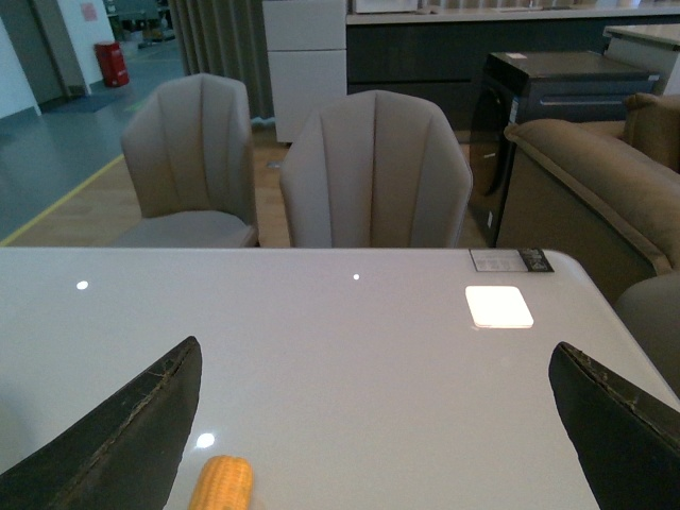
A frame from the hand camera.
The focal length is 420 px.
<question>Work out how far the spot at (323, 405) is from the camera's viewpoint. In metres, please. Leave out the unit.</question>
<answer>0.520</answer>
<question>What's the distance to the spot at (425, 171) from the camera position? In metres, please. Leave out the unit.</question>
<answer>1.005</answer>
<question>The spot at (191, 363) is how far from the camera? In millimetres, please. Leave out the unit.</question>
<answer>93</answer>
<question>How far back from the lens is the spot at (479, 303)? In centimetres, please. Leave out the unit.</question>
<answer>68.6</answer>
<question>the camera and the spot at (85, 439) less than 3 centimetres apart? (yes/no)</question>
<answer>no</answer>
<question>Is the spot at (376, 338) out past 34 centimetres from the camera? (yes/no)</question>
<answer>yes</answer>
